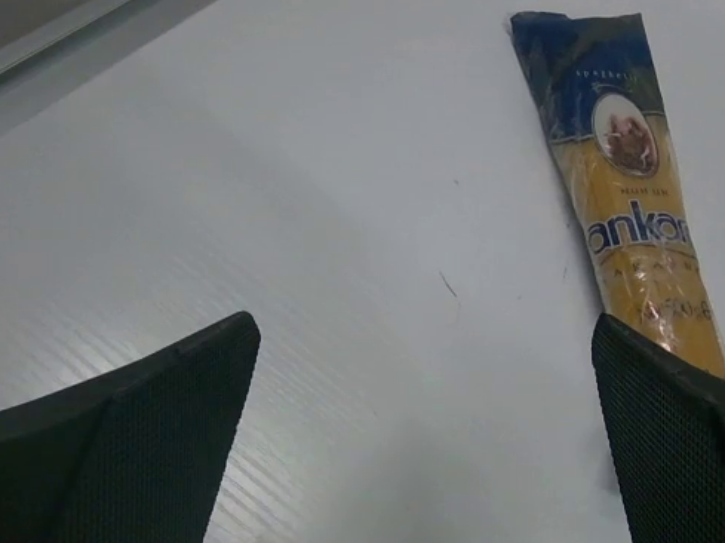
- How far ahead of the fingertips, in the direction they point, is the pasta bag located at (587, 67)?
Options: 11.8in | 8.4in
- 8.4in
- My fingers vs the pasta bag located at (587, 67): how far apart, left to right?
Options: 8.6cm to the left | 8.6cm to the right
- 8.6cm to the right
